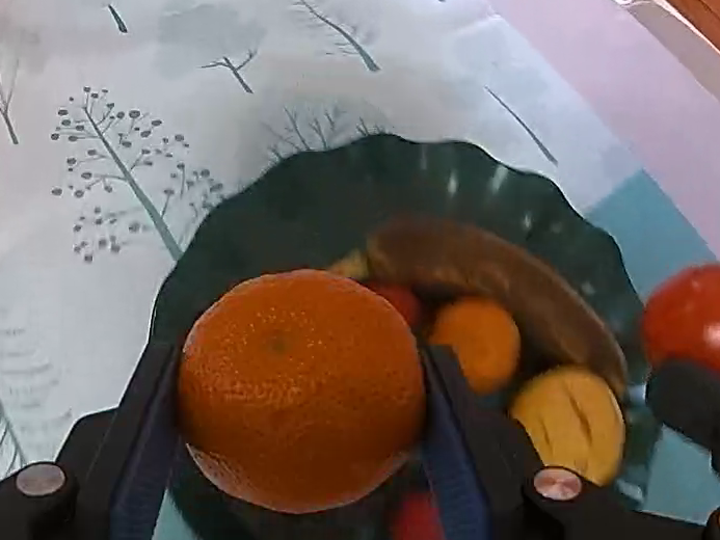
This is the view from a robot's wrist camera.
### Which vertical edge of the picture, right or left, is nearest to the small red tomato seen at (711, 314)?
right

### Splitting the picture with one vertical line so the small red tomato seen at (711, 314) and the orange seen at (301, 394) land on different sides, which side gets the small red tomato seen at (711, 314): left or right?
right

